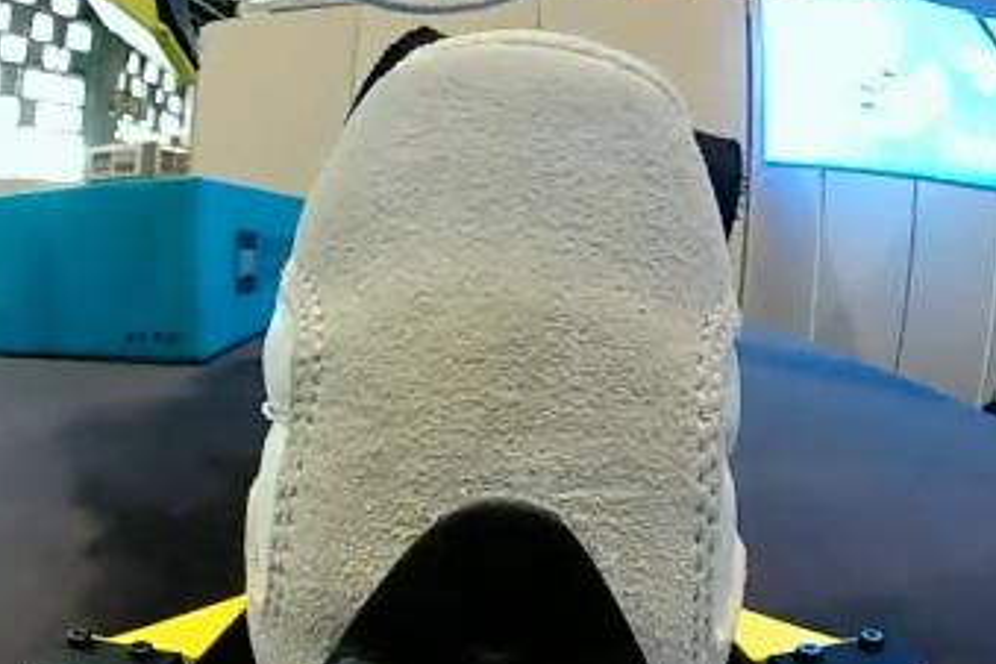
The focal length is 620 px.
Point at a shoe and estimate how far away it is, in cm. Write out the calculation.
Pixel: (506, 312)
Edge pixels: (265, 367), (737, 395)
Size in pixels = sqrt((737 - 265)**2 + (395 - 367)**2) = 473 px
True size ~ 6.5 cm
Depth = focal length * true size / size in pixels = 620 * 6.5 / 473 = 8.5 cm
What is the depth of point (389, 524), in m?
0.074
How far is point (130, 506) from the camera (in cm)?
20.6
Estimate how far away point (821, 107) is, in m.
1.669
